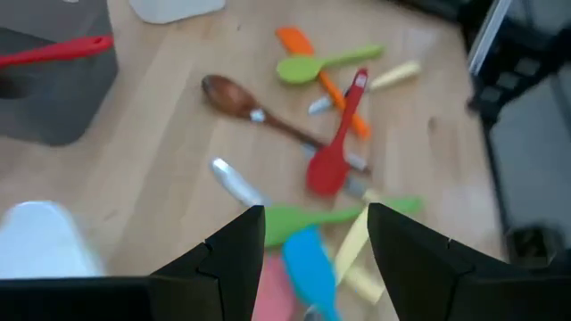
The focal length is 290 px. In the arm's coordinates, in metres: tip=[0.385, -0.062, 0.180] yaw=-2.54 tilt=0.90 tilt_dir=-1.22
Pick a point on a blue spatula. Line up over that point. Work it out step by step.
Blue spatula: at (311, 267)
Going straight down, the gripper lands at: (242, 279)
Error right in the image ≈ 0.053 m
Error up in the image ≈ 0.007 m
Image right, in the arm's axes = (cos(yaw), sin(yaw)) = (cos(-2.54), sin(-2.54)) = (-0.824, -0.566)
Image up, in the arm's axes = (-sin(yaw), cos(yaw)) = (0.566, -0.824)
Move = error right * image right + error up * image up = 0.053 * (-0.824, -0.566) + 0.007 * (0.566, -0.824) = (-0.040, -0.036) m
Target = tip + move = (0.385, -0.062) + (-0.040, -0.036) = (0.345, -0.098) m
Distance to move = sqrt((-0.040)^2 + (-0.036)^2) = 0.054 m
Already lined up (within 0.02 m)? 0.054 >= 0.02, so no
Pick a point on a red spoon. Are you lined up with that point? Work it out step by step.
Red spoon: at (335, 160)
Going straight down, the gripper lands at: (242, 279)
Error right in the image ≈ 0.089 m
Error up in the image ≈ 0.123 m
Image right, in the arm's axes = (cos(yaw), sin(yaw)) = (cos(-2.54), sin(-2.54)) = (-0.824, -0.566)
Image up, in the arm's axes = (-sin(yaw), cos(yaw)) = (0.566, -0.824)
Move = error right * image right + error up * image up = 0.089 * (-0.824, -0.566) + 0.123 * (0.566, -0.824) = (-0.004, -0.152) m
Target = tip + move = (0.385, -0.062) + (-0.004, -0.152) = (0.381, -0.214) m
Distance to move = sqrt((-0.004)^2 + (-0.152)^2) = 0.152 m
Lined up (within 0.02 m)? 0.152 >= 0.02, so no
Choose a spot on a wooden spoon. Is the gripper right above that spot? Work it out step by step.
Wooden spoon: at (241, 98)
Going straight down, the gripper lands at: (242, 279)
Error right in the image ≈ -0.018 m
Error up in the image ≈ 0.196 m
Image right, in the arm's axes = (cos(yaw), sin(yaw)) = (cos(-2.54), sin(-2.54)) = (-0.824, -0.566)
Image up, in the arm's axes = (-sin(yaw), cos(yaw)) = (0.566, -0.824)
Move = error right * image right + error up * image up = -0.018 * (-0.824, -0.566) + 0.196 * (0.566, -0.824) = (0.126, -0.151) m
Target = tip + move = (0.385, -0.062) + (0.126, -0.151) = (0.511, -0.213) m
Distance to move = sqrt(0.126^2 + (-0.151)^2) = 0.197 m
Lined up (within 0.02 m)? 0.197 >= 0.02, so no
